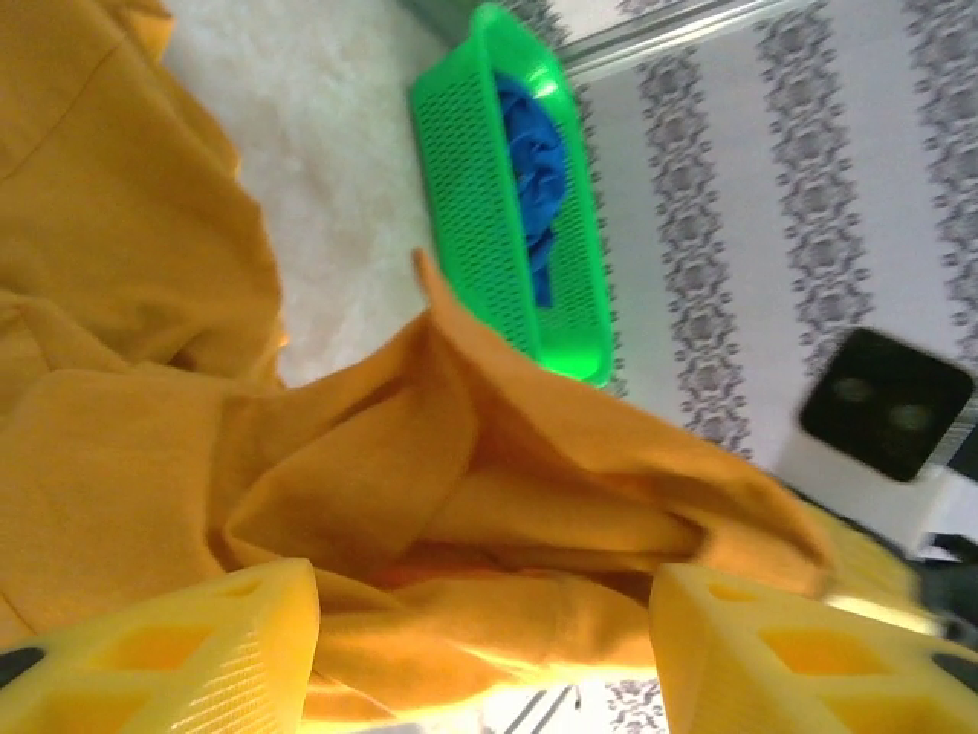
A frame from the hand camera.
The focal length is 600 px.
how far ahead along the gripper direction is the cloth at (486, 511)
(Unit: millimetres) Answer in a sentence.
To be level with the cloth at (486, 511), the gripper must still advance 46 mm.
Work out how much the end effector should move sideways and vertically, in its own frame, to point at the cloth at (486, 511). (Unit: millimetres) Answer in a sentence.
To center the cloth at (486, 511) on the tool axis, the gripper moves 1 mm right and 21 mm down.
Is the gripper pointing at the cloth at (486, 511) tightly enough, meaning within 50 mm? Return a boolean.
True
